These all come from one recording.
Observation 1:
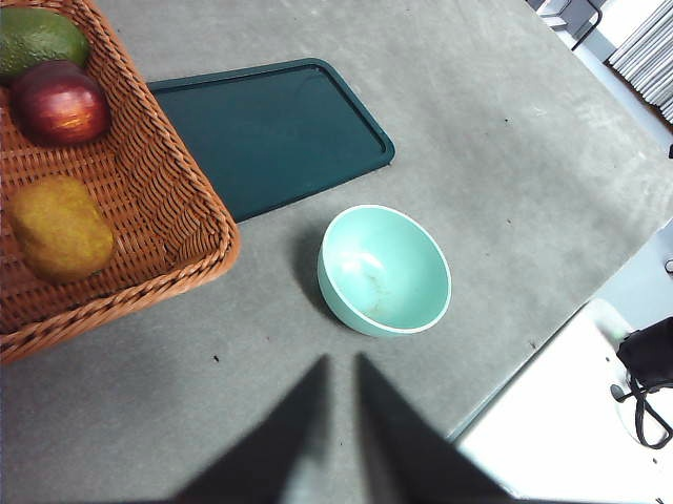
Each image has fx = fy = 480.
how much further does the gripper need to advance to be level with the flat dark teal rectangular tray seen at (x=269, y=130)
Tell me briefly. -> 15.6 in.
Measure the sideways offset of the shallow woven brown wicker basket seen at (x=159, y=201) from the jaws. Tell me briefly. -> Best guess: 5.6 in left.
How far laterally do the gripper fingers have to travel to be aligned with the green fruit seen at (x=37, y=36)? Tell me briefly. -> About 9.0 in left.
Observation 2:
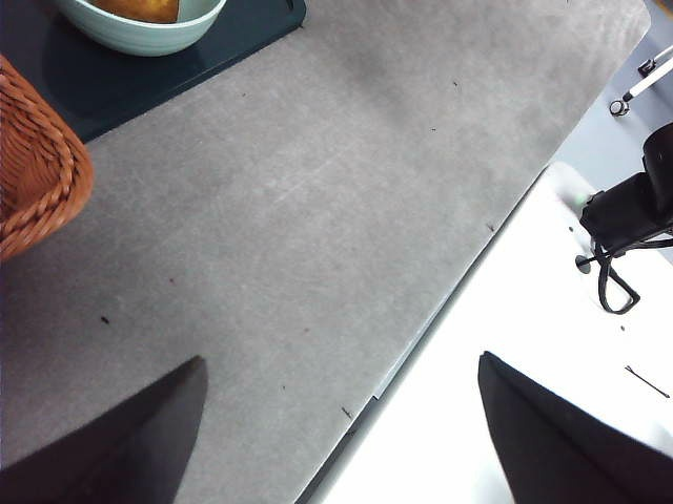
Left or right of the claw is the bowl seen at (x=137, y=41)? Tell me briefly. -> Left, I think.
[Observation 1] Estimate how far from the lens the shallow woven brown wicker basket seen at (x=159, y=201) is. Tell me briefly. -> Looks like 14.4 in.
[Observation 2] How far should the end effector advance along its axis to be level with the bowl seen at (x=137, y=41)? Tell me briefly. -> Looks like 9.0 in.
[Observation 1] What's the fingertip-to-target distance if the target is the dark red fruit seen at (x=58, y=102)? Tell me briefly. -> Around 12.7 in to the dark red fruit seen at (x=58, y=102).
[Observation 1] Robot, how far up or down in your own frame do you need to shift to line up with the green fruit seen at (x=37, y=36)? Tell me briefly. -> Shift 3.9 in up to line up.
